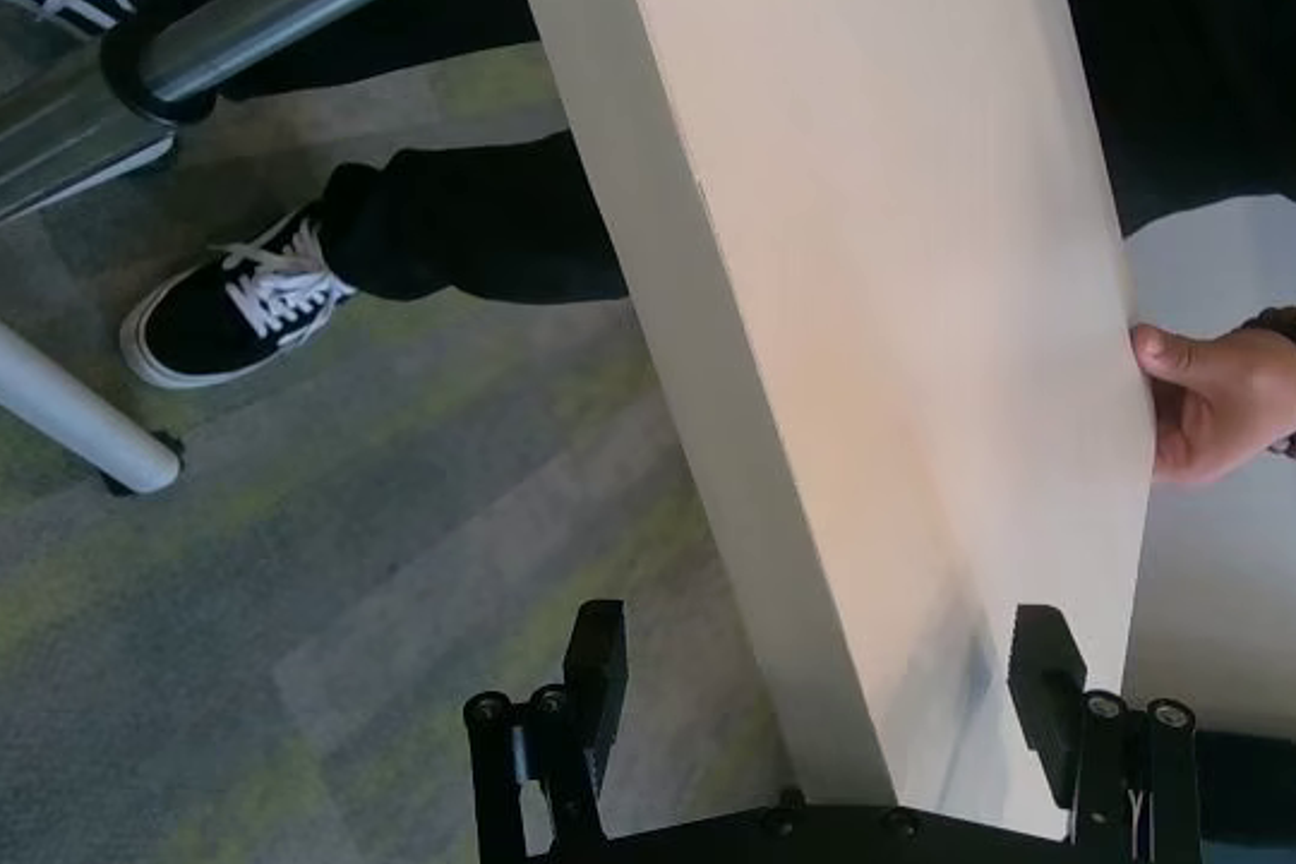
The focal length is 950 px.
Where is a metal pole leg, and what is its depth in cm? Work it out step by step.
Pixel: (25, 380)
Endpoints: (51, 437), (87, 389)
Size in pixels = sqrt((87 - 51)**2 + (437 - 389)**2) = 60 px
True size ~ 4.3 cm
Distance from the camera = focal length * true size / size in pixels = 950 * 4.3 / 60 = 68.1 cm
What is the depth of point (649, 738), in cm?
136.5
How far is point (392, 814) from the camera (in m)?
0.97
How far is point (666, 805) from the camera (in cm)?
137.7
